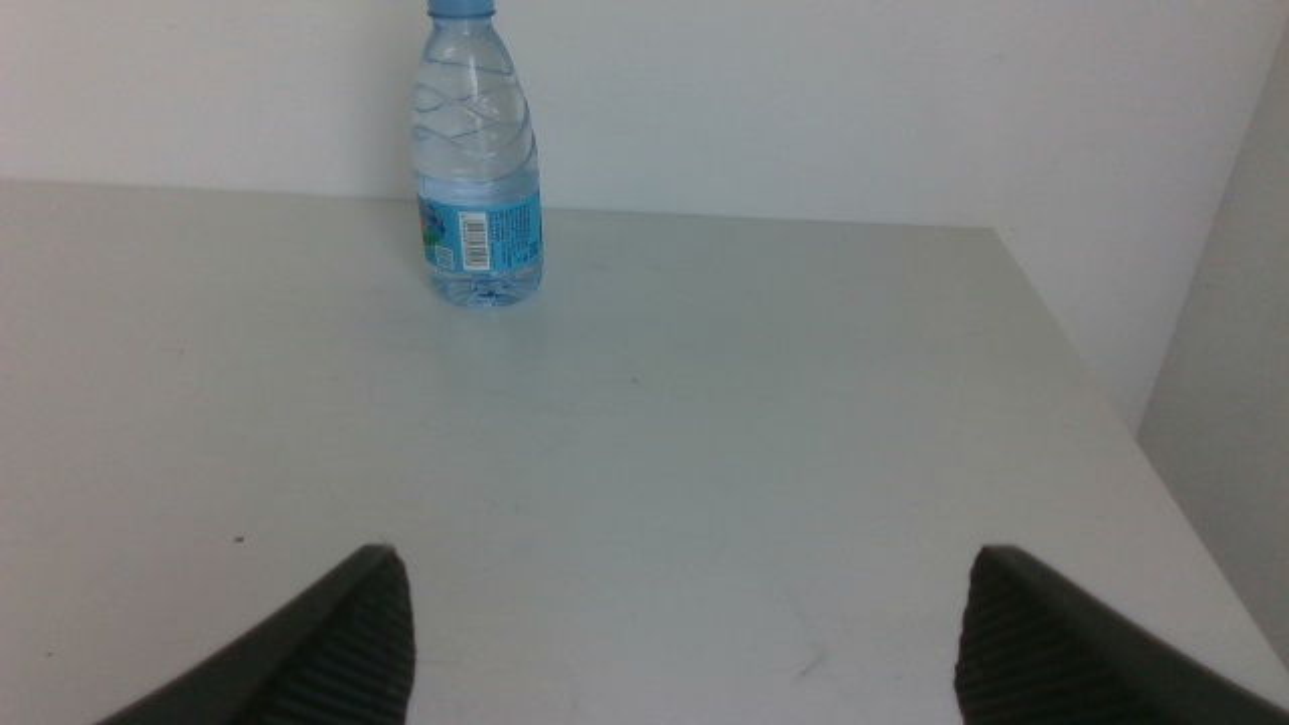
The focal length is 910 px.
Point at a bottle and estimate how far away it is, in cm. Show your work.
Location: (472, 123)
Opposite edges: (413, 156), (536, 149)
Apparent size = sqrt((536 - 413)^2 + (156 - 149)^2) = 123 px
True size ≈ 6.6 cm
Distance from the camera = focal length * true size / apparent size = 910 * 6.6 / 123 = 48.8 cm
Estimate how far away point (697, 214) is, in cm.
64.6
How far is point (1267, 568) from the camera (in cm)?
56.0
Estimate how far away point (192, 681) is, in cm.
8.2
